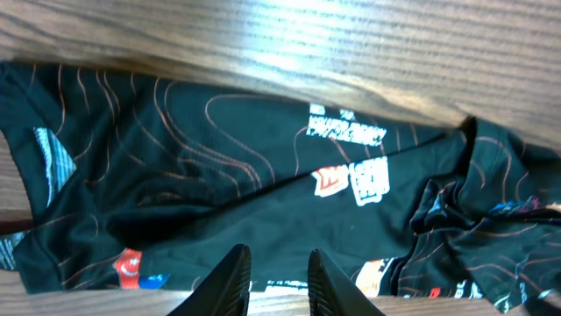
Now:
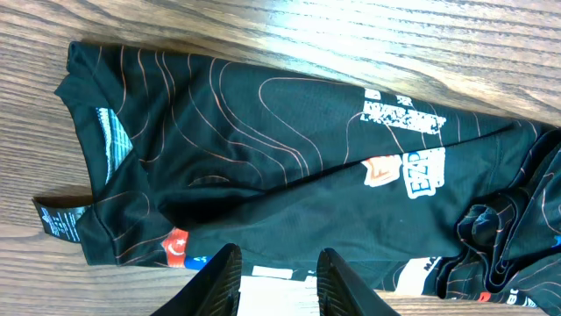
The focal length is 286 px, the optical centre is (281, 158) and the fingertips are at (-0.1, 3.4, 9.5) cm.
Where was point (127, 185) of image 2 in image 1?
[71, 207]
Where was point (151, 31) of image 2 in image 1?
[91, 49]
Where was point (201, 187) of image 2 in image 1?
[151, 205]
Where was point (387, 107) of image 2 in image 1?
[331, 121]
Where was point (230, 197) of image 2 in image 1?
[183, 214]
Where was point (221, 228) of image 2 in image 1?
[174, 246]
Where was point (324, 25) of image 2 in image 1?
[268, 44]
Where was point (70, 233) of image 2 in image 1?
[7, 262]
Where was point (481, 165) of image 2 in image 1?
[420, 171]
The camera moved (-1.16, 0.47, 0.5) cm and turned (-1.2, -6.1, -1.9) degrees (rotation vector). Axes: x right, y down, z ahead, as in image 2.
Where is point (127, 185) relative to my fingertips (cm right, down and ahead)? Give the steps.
In image 1: (71, 207)
Lens distortion: small, but there's too little parallax to triangulate reliably
Depth by eye ≈ 17.9 cm
Right of the camera = (x − centre x) × depth ÷ focal length = (127 − 281) × 17.9 ÷ 286 = -9.6 cm
Down from the camera = (y − centre y) × depth ÷ focal length = (185 − 158) × 17.9 ÷ 286 = 1.7 cm
From the fingertips = (right, down, depth) − fingertips = (-9.6, 1.7, 17.9) − (-0.1, 3.4, 9.5) = (-9.5, -1.7, 8.4) cm
Between the fingers? no
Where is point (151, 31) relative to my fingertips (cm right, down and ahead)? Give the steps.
In image 1: (91, 49)
Lens distortion: small
With the camera's turn undone = (91, 49) rotated by (1.2, 6.1, 1.9) degrees = (134, 44)
Shift in x = 134 − 151 = -17 px
Pixels from centre = 134 − 281 = -147 px
Depth = (focal length × move right − pixels from centre × move ahead) ÷ shift = (286 × (-1.16) − (-147) × 0.5) ÷ (-17) = (-331.76 − (-73.5)) ÷ (-17) = -258.26 ÷ (-17) = 15.2 cm
Right of the camera ≈ -7.0 cm
Down from the camera ≈ -6.9 cm
From the fingertips = (right, down, depth) − fingertips = (-7.0, -6.9, 15.2) − (-0.1, 3.4, 9.5) = (-6.9, -10.3, 5.7) cm
Between the fingers? no
